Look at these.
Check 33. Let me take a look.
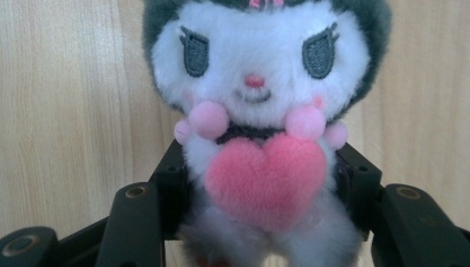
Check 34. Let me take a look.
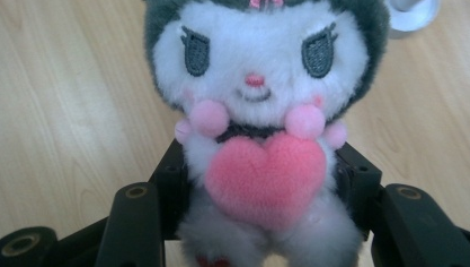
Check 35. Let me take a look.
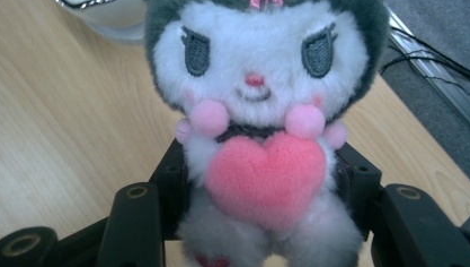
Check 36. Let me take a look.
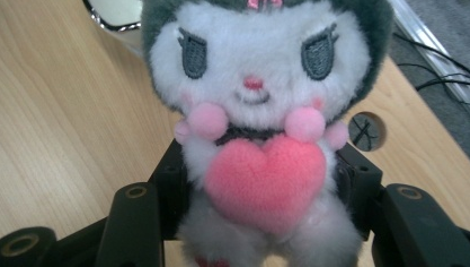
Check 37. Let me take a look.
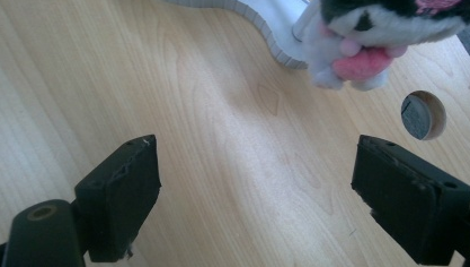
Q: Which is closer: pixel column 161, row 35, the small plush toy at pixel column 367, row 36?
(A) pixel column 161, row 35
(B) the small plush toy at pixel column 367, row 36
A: (B)
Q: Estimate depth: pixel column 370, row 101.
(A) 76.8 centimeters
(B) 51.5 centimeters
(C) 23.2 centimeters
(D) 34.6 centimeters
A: (C)
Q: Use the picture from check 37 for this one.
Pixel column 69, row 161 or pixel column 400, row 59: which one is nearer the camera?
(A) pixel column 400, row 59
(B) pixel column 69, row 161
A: (B)
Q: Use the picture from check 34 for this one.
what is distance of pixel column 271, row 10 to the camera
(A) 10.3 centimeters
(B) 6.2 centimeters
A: (B)
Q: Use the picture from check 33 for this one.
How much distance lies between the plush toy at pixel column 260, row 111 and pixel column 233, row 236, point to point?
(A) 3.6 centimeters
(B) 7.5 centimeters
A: (A)
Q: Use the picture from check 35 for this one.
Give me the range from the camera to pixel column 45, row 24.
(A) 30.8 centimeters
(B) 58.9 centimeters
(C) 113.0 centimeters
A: (A)
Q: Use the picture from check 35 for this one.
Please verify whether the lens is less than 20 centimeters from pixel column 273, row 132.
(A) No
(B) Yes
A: (B)
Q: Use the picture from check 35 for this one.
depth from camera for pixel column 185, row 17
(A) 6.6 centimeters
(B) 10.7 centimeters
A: (A)
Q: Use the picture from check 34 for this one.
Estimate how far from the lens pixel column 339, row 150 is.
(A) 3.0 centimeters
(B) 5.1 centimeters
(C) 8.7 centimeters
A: (C)
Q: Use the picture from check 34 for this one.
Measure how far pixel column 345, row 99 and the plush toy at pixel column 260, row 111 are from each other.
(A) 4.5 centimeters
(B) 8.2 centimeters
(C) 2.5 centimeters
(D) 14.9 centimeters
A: (C)
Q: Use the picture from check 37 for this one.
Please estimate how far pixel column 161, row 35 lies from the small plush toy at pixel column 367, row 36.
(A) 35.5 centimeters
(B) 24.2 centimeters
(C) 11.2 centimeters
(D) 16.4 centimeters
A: (D)
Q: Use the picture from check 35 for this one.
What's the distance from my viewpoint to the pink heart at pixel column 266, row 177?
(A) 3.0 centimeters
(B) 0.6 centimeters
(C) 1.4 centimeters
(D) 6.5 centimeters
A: (D)
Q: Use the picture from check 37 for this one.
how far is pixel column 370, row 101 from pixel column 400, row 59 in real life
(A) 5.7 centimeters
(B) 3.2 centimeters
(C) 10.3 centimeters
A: (A)
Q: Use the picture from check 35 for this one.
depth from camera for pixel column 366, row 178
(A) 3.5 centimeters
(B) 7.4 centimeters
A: (B)
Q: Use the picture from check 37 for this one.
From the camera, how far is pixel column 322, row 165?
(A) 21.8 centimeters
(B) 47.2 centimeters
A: (A)
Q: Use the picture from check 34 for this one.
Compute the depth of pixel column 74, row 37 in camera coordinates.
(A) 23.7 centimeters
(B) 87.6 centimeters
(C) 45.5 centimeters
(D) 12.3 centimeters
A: (A)
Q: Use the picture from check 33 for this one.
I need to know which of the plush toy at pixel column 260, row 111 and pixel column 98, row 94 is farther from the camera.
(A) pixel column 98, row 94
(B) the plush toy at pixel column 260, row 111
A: (A)
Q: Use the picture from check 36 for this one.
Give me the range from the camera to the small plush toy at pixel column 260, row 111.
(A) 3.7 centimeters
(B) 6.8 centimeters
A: (B)
